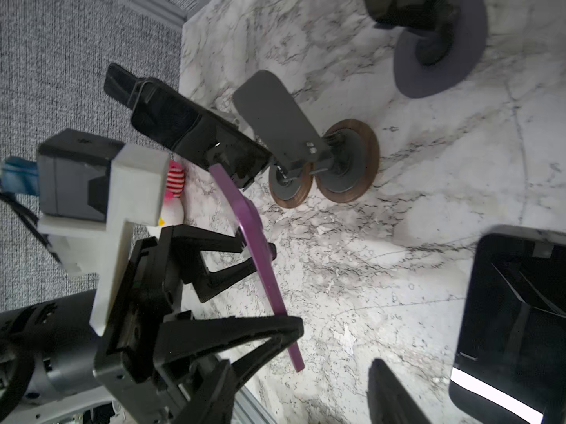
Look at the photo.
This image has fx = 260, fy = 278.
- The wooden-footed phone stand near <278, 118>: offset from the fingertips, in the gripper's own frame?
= left: 1.5 cm, up: 6.0 cm, forward: 20.0 cm
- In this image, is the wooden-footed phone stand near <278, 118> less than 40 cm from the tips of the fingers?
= yep
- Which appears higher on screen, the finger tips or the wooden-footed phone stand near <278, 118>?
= the wooden-footed phone stand near <278, 118>
